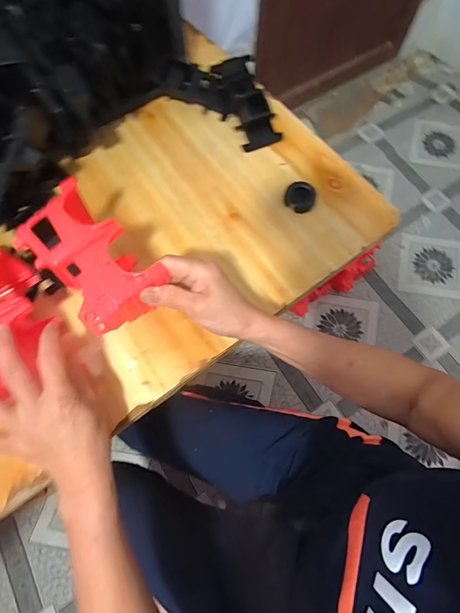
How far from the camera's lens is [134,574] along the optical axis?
0.274 meters

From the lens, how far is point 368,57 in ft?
4.193

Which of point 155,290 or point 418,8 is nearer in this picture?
point 155,290

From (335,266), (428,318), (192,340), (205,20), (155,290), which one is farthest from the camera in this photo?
(428,318)

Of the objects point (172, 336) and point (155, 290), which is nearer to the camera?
point (155, 290)

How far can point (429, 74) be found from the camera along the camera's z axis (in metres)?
1.352

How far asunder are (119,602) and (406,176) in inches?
53.67

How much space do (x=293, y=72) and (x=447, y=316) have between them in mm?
977

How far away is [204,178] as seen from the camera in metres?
0.490

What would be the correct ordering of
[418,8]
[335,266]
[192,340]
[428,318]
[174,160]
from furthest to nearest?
1. [418,8]
2. [428,318]
3. [174,160]
4. [335,266]
5. [192,340]

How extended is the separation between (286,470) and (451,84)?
164.1cm

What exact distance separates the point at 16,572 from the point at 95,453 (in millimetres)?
772

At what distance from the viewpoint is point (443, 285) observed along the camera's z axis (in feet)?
3.350

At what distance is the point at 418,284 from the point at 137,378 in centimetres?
96.1

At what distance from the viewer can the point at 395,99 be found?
4.135ft

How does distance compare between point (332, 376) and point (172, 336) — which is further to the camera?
point (172, 336)

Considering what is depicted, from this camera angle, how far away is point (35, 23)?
1.211 ft

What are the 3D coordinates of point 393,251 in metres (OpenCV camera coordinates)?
(0.538, -0.181, 1.062)

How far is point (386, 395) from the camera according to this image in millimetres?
330

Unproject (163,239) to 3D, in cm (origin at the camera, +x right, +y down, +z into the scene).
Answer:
(-9.3, -9.5, 45.4)

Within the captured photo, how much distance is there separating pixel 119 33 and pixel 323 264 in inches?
15.76

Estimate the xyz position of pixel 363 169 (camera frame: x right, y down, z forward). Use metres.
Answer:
(0.493, -0.508, 1.194)

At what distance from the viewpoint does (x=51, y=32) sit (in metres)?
0.375
